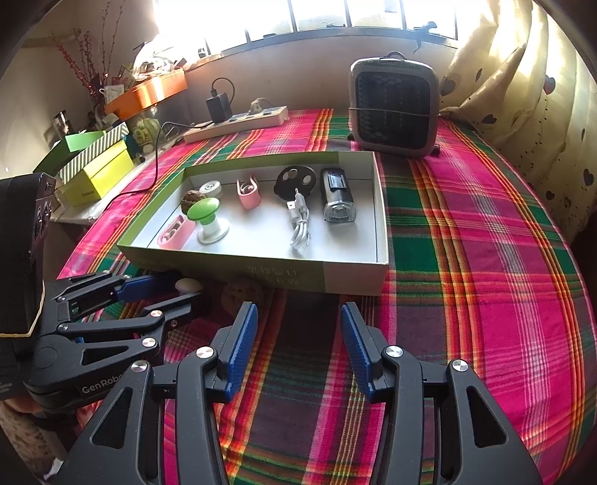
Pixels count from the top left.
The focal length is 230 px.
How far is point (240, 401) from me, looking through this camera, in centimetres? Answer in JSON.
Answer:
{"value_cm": 11.4}
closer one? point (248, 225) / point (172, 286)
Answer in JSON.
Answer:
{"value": "point (172, 286)"}
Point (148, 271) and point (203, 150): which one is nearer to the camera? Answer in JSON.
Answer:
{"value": "point (148, 271)"}
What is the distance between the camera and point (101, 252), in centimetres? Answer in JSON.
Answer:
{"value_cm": 24.5}
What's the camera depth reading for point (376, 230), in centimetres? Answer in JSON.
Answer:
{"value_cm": 18.3}
